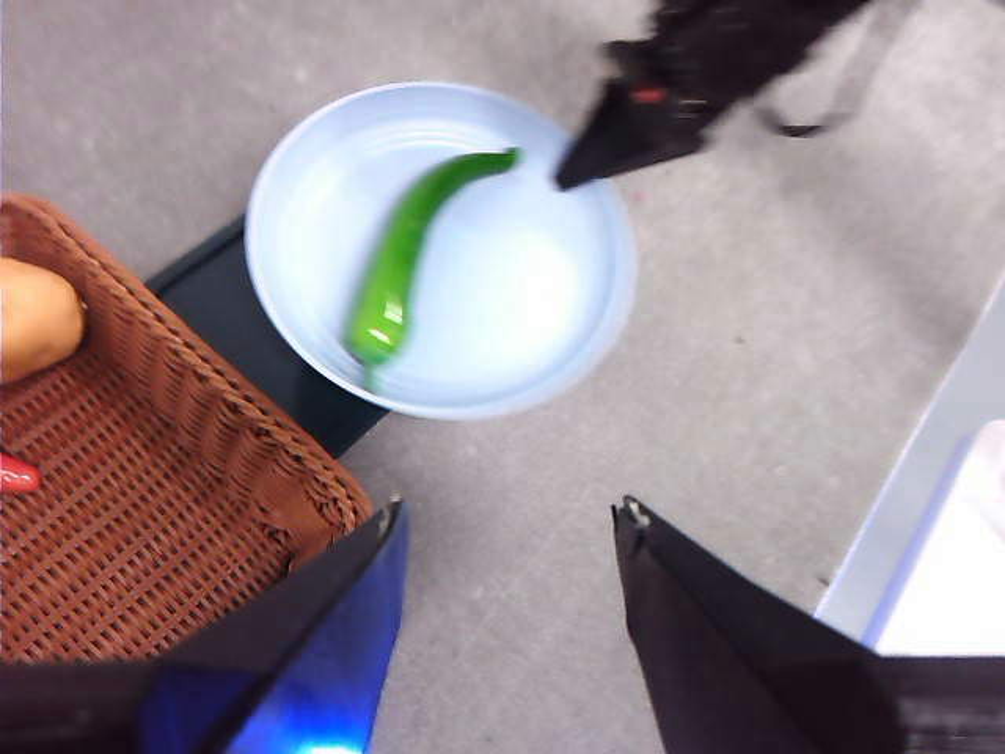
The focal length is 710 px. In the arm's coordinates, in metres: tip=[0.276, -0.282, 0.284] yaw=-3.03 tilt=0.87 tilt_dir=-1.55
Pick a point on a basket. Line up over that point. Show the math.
Basket: at (186, 494)
Where the gripper would land: (459, 686)
Offset right in the picture ≈ -0.149 m
Offset up in the picture ≈ 0.092 m
Picture right, in the arm's axes = (cos(yaw), sin(yaw)) = (cos(-3.03), sin(-3.03)) = (-0.994, -0.111)
Picture up, in the arm's axes = (-sin(yaw), cos(yaw)) = (0.111, -0.994)
Move = offset right · picture right + offset up · picture up = -0.149 · (-0.994, -0.111) + 0.092 · (0.111, -0.994) = (0.158, -0.075) m
New position = tip + move = (0.276, -0.282) + (0.158, -0.075) = (0.434, -0.357) m
Length of the move = √(0.158² + (-0.075)²) = 0.175 m
Lined up to begin with (within 0.02 m)? 0.175 ≥ 0.02, so no
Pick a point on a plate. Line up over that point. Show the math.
Plate: at (525, 275)
Where the gripper would land: (459, 686)
Offset right in the picture ≈ 0.032 m
Offset up in the picture ≈ 0.233 m
Picture right, in the arm's axes = (cos(yaw), sin(yaw)) = (cos(-3.03), sin(-3.03)) = (-0.994, -0.111)
Picture up, in the arm's axes = (-sin(yaw), cos(yaw)) = (0.111, -0.994)
Move = offset right · picture right + offset up · picture up = 0.032 · (-0.994, -0.111) + 0.233 · (0.111, -0.994) = (-0.006, -0.235) m
New position = tip + move = (0.276, -0.282) + (-0.006, -0.235) = (0.270, -0.517) m
Length of the move = √((-0.006)² + (-0.235)²) = 0.235 m
Lined up to begin with (within 0.02 m)? 0.235 ≥ 0.02, so no
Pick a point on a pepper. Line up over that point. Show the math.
Pepper: at (379, 322)
Where the gripper would land: (459, 686)
Offset right in the picture ≈ -0.050 m
Offset up in the picture ≈ 0.168 m
Picture right, in the arm's axes = (cos(yaw), sin(yaw)) = (cos(-3.03), sin(-3.03)) = (-0.994, -0.111)
Picture up, in the arm's axes = (-sin(yaw), cos(yaw)) = (0.111, -0.994)
Move = offset right · picture right + offset up · picture up = -0.050 · (-0.994, -0.111) + 0.168 · (0.111, -0.994) = (0.068, -0.161) m
New position = tip + move = (0.276, -0.282) + (0.068, -0.161) = (0.344, -0.443) m
Length of the move = √(0.068² + (-0.161)²) = 0.175 m
Lined up to begin with (within 0.02 m)? 0.175 ≥ 0.02, so no
